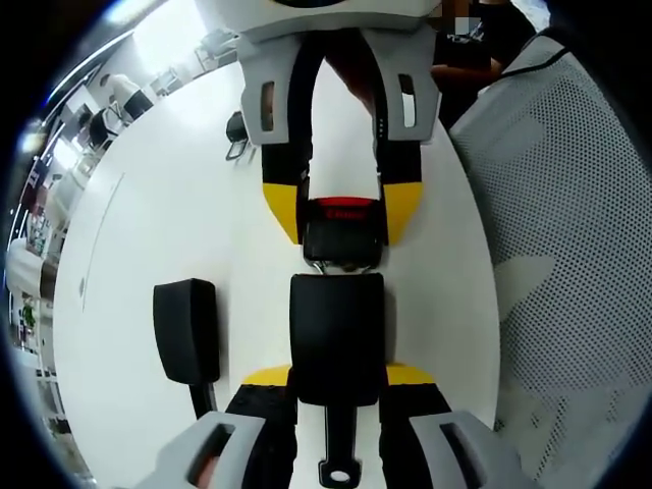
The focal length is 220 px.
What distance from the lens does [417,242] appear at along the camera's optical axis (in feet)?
0.471

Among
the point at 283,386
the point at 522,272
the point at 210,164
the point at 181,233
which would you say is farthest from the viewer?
the point at 210,164

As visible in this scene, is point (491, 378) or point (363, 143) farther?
point (363, 143)

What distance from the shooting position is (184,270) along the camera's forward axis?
15.2cm

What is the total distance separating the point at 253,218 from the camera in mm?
160

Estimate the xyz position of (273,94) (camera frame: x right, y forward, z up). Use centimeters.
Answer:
(-3.2, 8.4, 8.5)

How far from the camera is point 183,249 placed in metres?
0.159

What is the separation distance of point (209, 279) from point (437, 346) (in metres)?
0.171

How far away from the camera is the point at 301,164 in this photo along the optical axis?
0.361 feet

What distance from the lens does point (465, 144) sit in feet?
0.589

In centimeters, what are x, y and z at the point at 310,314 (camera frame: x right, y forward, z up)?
(-1.3, 10.6, -2.8)

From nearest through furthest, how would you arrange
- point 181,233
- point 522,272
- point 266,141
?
1. point 266,141
2. point 522,272
3. point 181,233

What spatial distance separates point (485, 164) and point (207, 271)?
272 millimetres

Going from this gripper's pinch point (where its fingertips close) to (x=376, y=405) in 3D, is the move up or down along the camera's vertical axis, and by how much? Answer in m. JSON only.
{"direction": "down", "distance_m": 0.033}

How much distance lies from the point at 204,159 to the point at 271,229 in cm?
14.4

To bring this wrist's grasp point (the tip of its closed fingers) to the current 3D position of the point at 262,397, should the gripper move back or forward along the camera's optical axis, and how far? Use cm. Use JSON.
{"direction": "back", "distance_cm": 4.8}

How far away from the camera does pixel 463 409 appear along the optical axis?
0.337 ft

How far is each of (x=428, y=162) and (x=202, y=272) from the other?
0.213 m

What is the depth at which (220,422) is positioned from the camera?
4.7 centimetres

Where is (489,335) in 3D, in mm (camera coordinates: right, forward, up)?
(108, 117, -54)

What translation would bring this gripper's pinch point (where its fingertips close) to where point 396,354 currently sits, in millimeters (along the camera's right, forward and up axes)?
(34, 6, 0)

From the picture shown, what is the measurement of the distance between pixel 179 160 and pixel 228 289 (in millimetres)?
204

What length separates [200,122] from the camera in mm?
230

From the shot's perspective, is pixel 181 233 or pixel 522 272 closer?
pixel 522 272

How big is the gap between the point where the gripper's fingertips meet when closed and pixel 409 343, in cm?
4.3

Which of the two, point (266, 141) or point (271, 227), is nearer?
point (266, 141)

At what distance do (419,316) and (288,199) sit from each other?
10.8 cm
